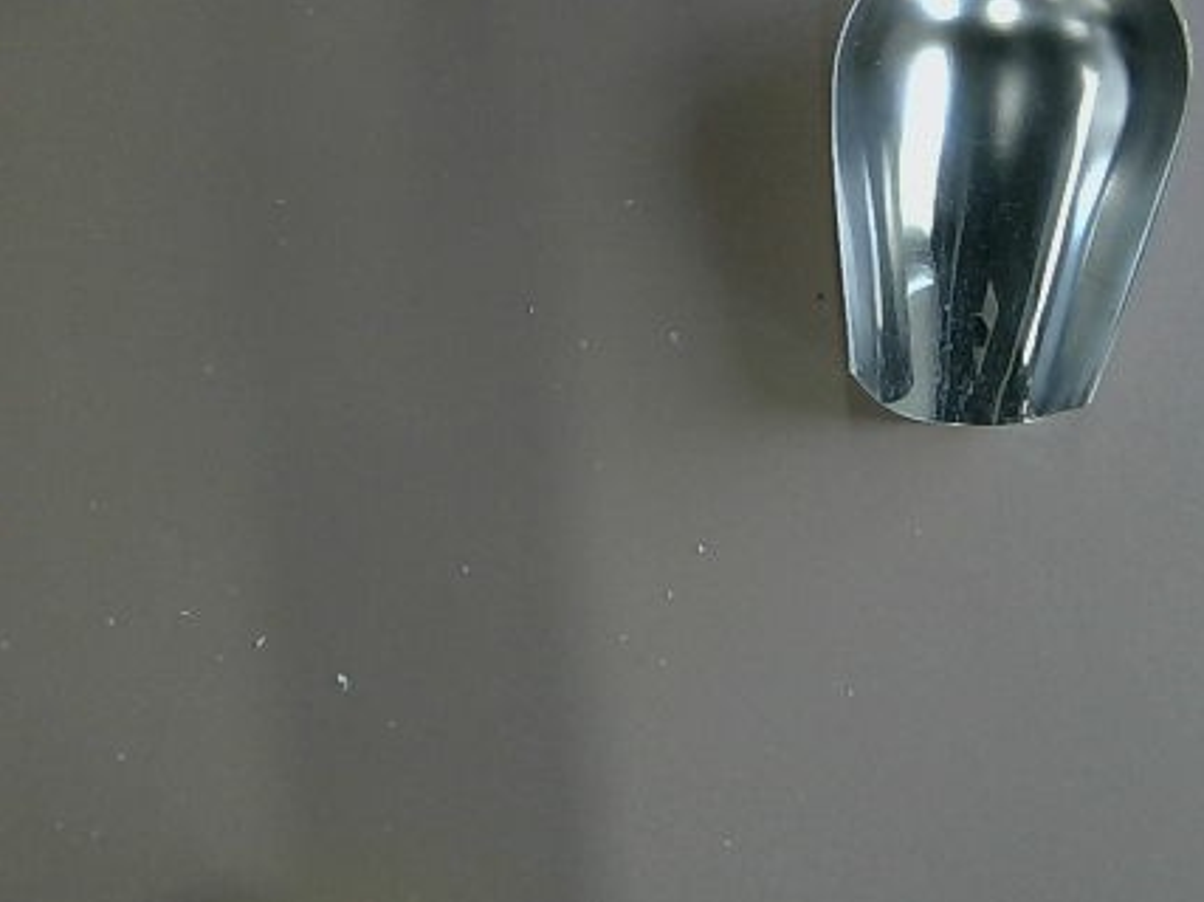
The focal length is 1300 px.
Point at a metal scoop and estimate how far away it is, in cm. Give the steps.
Pixel: (1005, 173)
Edges: (852, 8), (1177, 8)
Size in pixels = 1177 − 852 = 325 px
Real size ≈ 8.6 cm
Distance = focal length × real size ÷ size in pixels = 1300 × 8.6 ÷ 325 = 34.4 cm
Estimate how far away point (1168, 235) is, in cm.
38.9
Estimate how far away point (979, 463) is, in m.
0.388
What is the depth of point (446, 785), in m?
0.386
